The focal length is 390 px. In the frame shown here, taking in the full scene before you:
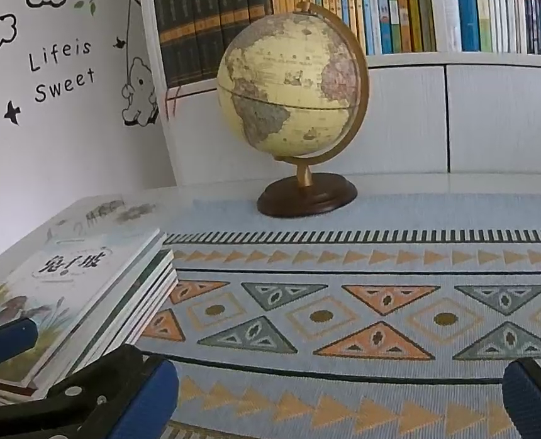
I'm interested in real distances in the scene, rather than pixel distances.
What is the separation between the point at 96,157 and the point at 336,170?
1675 millimetres

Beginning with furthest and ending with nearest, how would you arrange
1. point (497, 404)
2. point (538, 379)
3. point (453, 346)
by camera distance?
point (453, 346) > point (497, 404) > point (538, 379)

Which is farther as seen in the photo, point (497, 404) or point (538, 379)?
point (497, 404)

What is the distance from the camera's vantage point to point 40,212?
5.190ft

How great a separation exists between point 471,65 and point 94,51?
1.97 m

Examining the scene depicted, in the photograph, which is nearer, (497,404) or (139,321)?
(497,404)

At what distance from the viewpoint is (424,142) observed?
0.57 metres

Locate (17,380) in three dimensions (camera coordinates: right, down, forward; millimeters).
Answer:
(-176, 100, 204)

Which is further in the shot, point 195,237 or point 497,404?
point 195,237

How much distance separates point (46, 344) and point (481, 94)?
0.61 meters

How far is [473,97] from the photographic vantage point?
507 mm

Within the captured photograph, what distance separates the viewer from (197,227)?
0.53 m

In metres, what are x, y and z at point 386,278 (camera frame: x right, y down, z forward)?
(0.105, 0.054, 0.338)

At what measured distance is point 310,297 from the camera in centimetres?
33.8

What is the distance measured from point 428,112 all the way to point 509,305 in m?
0.37

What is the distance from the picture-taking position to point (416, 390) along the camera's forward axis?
217mm

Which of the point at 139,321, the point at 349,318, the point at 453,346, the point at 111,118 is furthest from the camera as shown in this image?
the point at 111,118

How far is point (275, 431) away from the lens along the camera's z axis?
0.21 metres

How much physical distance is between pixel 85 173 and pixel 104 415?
6.633ft

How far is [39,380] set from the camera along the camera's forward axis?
0.698 feet

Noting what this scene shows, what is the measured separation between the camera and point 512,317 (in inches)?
9.86

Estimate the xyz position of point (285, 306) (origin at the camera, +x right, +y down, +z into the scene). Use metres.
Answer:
(0.012, 0.076, 0.332)

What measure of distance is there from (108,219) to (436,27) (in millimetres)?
626
